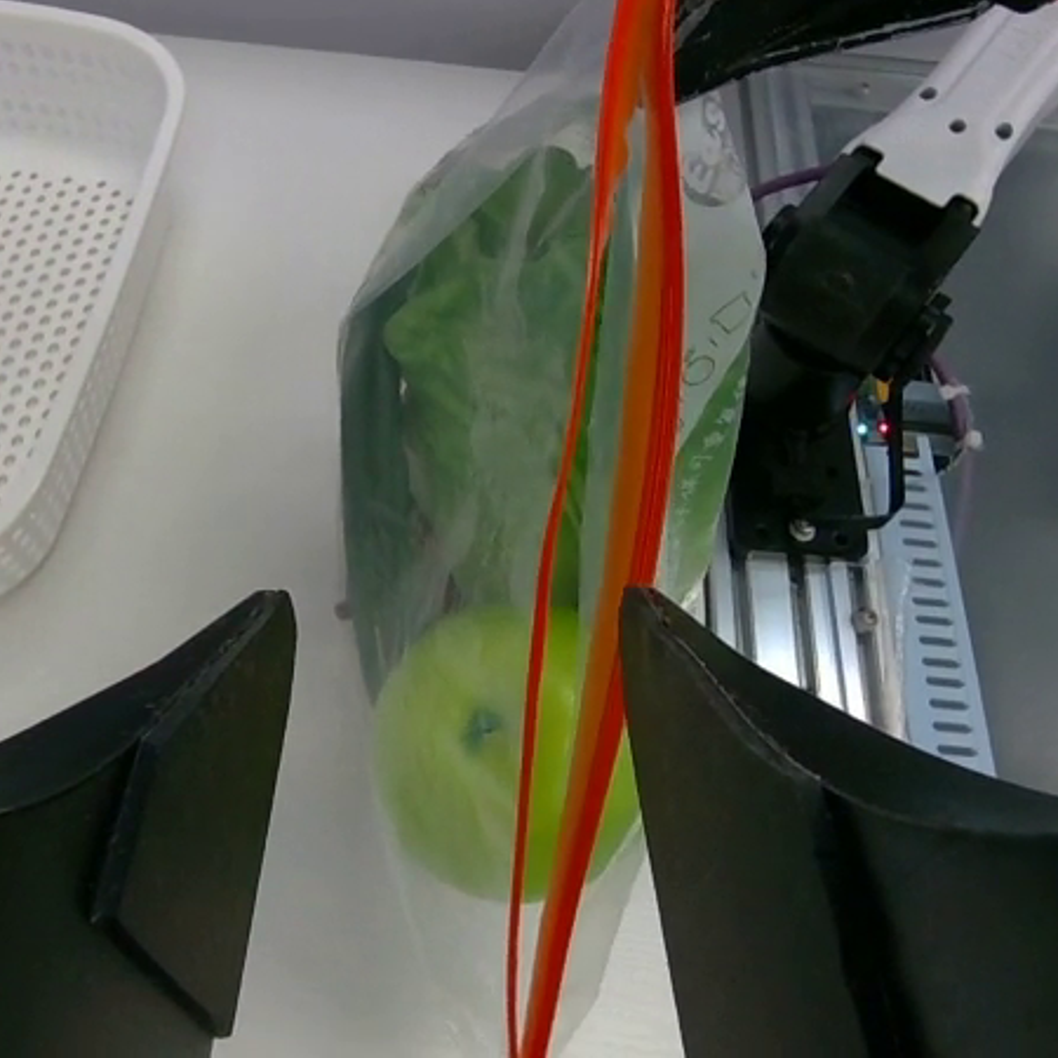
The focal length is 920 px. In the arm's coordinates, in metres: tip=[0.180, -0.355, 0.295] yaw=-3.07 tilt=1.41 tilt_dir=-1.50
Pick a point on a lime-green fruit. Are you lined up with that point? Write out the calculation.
Lime-green fruit: pixel (447, 746)
Spot straight below the gripper: (445, 759)
Error right in the picture ~ 0.000 m
Error up in the picture ~ 0.003 m
Picture right, in the arm's axes = (cos(yaw), sin(yaw)) = (cos(-3.07), sin(-3.07)) = (-0.997, -0.072)
Picture up, in the arm's axes = (-sin(yaw), cos(yaw)) = (0.072, -0.997)
Move = error right * picture right + error up * picture up = 0.000 * (-0.997, -0.072) + 0.003 * (0.072, -0.997) = (0.000, -0.003) m
New position = tip + move = (0.180, -0.355) + (0.000, -0.003) = (0.180, -0.358) m
Distance to move = sqrt(0.000**2 + (-0.003)**2) = 0.003 m
Lined up (within 0.02 m)? 0.003 < 0.02, so yes
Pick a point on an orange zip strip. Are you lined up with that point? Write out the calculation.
Orange zip strip: pixel (640, 48)
Spot straight below the gripper: (445, 759)
Error right in the picture ~ 0.029 m
Error up in the picture ~ 0.079 m
Picture right, in the arm's axes = (cos(yaw), sin(yaw)) = (cos(-3.07), sin(-3.07)) = (-0.997, -0.072)
Picture up, in the arm's axes = (-sin(yaw), cos(yaw)) = (0.072, -0.997)
Move = error right * picture right + error up * picture up = 0.029 * (-0.997, -0.072) + 0.079 * (0.072, -0.997) = (-0.023, -0.081) m
New position = tip + move = (0.180, -0.355) + (-0.023, -0.081) = (0.157, -0.436) m
Distance to move = sqrt((-0.023)**2 + (-0.081)**2) = 0.084 m
Lined up (within 0.02 m)? 0.084 >= 0.02, so no
